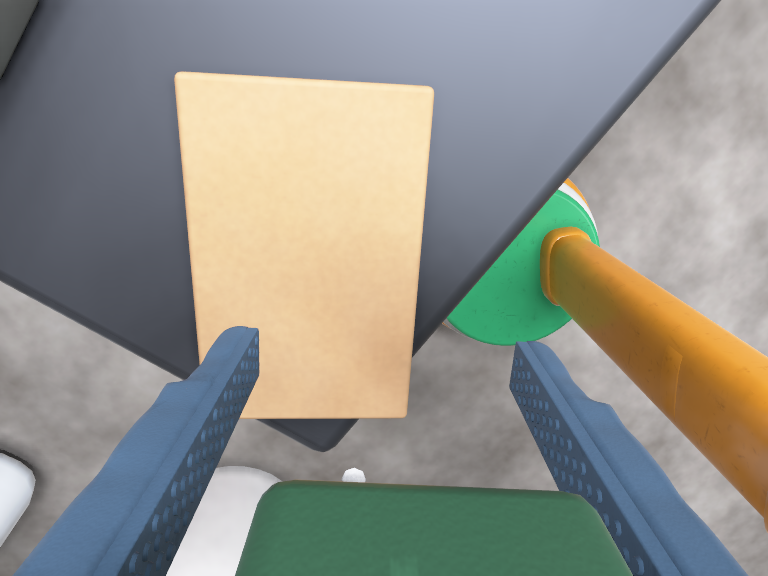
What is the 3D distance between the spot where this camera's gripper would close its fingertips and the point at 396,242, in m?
0.157

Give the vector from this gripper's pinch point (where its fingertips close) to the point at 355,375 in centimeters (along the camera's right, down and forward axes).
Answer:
(-2.0, 3.6, 18.1)

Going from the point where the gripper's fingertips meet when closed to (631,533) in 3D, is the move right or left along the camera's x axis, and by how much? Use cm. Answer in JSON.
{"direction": "right", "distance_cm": 4.2}

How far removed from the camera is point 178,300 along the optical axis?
1.086 feet

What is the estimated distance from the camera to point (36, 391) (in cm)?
129.0

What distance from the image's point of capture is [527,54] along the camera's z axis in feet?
0.960

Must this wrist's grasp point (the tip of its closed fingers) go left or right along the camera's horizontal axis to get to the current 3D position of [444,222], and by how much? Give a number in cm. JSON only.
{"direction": "right", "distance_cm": 3.7}

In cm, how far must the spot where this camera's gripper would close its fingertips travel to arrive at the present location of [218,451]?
6.2

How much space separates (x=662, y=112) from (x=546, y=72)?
3.417 ft

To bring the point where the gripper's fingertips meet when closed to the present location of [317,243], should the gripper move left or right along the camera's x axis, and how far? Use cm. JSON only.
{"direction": "left", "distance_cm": 4.1}

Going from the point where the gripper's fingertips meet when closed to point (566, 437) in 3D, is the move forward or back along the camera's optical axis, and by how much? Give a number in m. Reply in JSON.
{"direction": "back", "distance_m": 0.047}

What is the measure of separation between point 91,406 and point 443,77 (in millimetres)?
1352

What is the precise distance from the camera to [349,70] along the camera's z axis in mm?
288

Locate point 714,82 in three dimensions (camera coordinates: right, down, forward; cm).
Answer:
(72.5, -45.1, 114.0)

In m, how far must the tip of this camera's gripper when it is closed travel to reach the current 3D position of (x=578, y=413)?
0.063

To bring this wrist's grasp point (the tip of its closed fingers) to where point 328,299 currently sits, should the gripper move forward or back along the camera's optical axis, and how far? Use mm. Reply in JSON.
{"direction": "forward", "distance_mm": 159}

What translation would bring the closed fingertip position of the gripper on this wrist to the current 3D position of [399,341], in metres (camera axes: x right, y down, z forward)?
(0.009, 0.013, 0.174)

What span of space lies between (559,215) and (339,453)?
868mm

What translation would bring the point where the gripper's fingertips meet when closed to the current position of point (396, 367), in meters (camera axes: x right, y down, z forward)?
(0.008, 0.031, 0.182)

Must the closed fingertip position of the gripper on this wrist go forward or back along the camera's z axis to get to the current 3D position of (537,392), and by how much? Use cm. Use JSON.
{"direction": "back", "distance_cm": 2.6}
